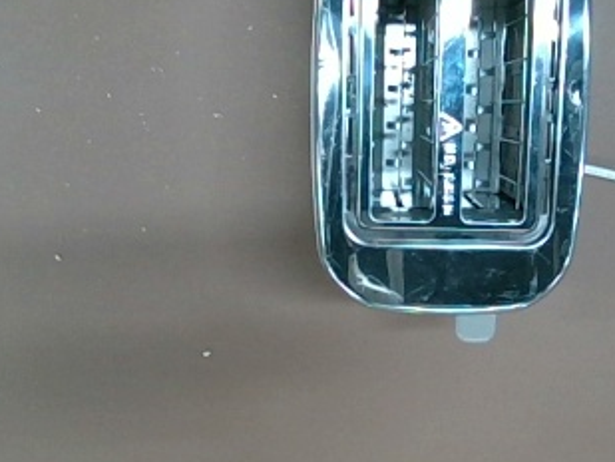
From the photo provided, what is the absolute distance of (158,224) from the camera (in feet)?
2.07

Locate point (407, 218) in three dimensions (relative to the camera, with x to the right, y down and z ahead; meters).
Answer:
(0.059, -0.007, 0.447)

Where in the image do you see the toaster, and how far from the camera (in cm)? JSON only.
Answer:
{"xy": [452, 90], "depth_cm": 42.4}

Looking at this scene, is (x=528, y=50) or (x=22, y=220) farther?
(x=22, y=220)

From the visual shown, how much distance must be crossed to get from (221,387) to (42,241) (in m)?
0.19

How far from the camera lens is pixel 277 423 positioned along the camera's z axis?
0.65m

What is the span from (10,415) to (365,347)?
0.995 ft

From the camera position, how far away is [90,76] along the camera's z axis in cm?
61.9

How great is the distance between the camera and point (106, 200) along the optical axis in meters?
0.63

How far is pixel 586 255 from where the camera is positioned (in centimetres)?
60.6

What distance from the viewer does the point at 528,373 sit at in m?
0.63

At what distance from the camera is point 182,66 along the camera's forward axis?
2.004 feet

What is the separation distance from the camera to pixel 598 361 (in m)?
0.62

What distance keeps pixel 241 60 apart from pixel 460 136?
23.8 cm

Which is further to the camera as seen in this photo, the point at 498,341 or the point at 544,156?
the point at 498,341

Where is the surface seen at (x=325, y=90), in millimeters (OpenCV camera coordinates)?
(11, -78, 432)

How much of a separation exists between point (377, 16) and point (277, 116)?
0.19 m
